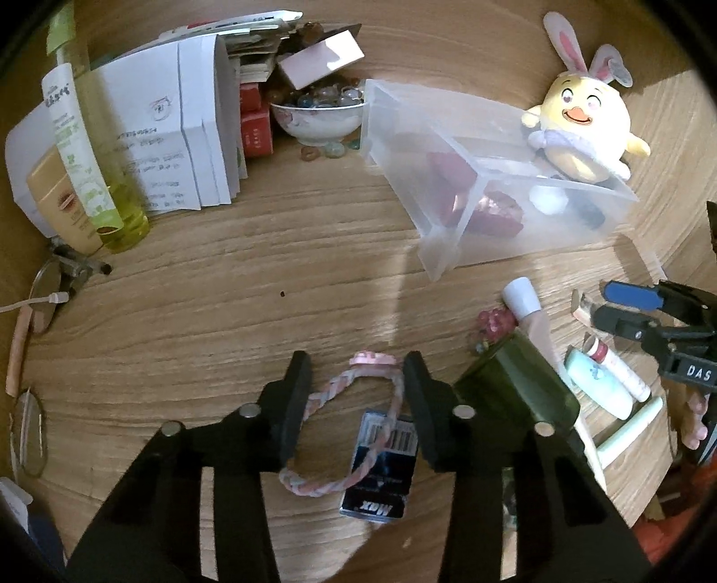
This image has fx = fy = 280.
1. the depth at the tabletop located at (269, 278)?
0.157 metres
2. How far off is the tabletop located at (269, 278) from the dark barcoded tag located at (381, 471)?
0.119 metres
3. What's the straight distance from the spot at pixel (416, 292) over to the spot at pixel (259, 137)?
0.181 metres
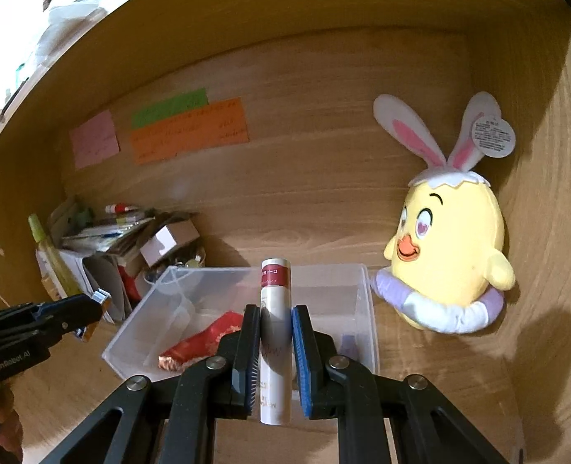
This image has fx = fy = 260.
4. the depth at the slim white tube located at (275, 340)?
0.110 metres
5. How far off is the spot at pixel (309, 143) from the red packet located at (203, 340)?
0.283 metres
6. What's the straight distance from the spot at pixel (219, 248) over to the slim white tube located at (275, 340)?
0.333 metres
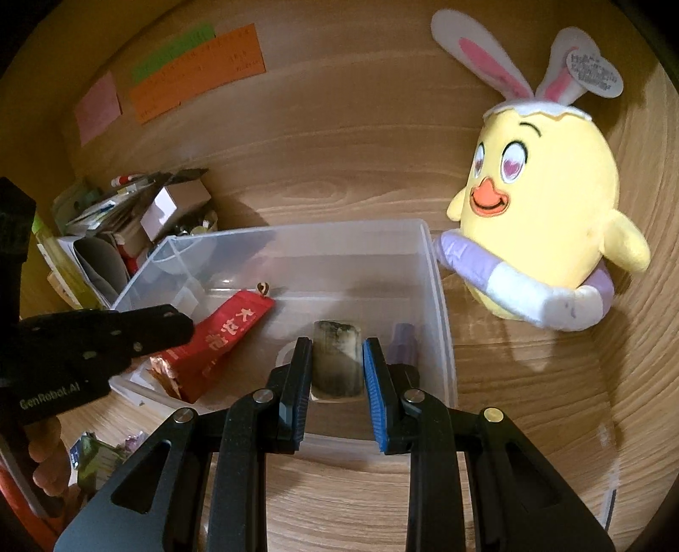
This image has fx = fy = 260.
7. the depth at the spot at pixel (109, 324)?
0.096 metres
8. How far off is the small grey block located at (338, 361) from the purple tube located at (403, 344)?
0.075 metres
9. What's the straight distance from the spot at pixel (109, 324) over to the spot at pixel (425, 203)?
0.304 metres
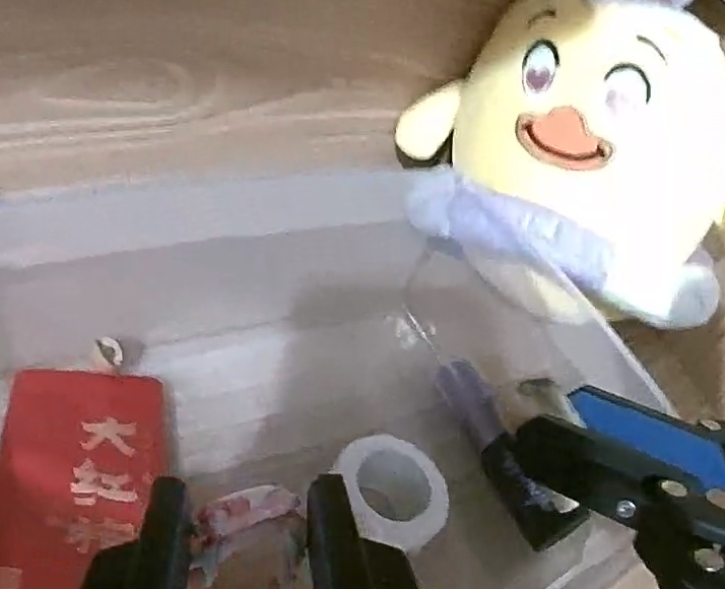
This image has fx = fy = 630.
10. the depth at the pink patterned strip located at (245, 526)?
0.124 metres
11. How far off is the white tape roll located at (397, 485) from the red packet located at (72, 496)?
0.105 metres
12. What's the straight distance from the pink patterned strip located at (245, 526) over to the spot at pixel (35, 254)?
0.104 metres
